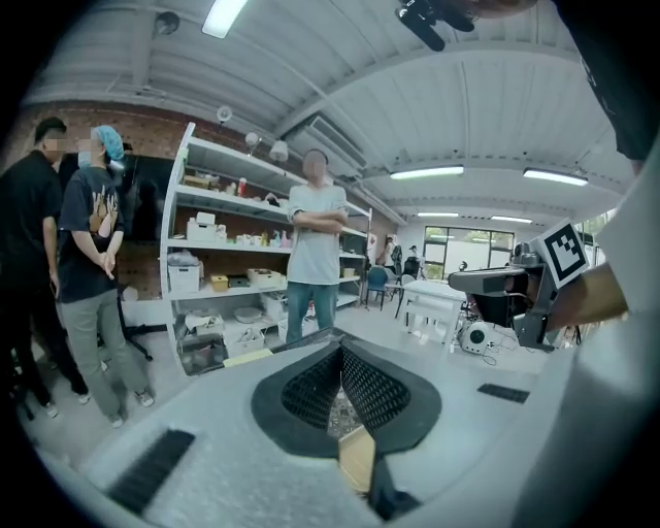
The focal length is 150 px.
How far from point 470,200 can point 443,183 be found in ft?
3.960

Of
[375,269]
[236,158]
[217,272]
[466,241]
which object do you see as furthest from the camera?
[466,241]

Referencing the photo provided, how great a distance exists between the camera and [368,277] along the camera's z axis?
306.7cm

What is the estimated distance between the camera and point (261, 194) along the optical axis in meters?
1.873

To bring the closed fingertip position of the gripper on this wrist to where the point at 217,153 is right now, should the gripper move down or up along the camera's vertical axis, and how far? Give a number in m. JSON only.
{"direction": "up", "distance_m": 1.010}

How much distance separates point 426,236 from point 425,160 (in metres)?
4.019

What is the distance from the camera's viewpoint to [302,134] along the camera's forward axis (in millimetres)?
1647

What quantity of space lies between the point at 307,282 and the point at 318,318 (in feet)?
1.034

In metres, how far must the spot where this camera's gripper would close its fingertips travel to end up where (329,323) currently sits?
1.104

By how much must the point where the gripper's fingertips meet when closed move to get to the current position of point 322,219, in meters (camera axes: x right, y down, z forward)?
(-0.087, -0.351, 0.881)

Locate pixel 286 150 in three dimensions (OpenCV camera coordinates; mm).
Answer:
(-529, -1258, 1444)

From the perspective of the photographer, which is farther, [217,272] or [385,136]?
[385,136]

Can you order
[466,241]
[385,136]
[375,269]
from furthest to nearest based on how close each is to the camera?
1. [466,241]
2. [375,269]
3. [385,136]

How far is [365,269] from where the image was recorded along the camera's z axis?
2.901m

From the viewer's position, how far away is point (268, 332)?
1.657 m

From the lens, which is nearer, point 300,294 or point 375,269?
point 300,294

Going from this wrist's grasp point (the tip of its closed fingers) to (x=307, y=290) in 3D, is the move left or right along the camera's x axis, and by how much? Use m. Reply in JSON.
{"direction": "left", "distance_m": 0.199}

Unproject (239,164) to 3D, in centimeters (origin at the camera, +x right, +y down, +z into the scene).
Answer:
(-92.2, -97.8, 123.0)

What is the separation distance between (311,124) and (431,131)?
5.249 ft

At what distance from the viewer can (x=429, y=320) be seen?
255.2 centimetres

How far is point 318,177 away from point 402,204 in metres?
4.096

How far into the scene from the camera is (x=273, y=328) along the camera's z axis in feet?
5.762

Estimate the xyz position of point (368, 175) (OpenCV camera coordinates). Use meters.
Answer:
(0.698, -1.820, 2.902)

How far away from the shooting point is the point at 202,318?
109.3 centimetres

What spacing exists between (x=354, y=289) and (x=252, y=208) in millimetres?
2372

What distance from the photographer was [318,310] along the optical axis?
1.133 m
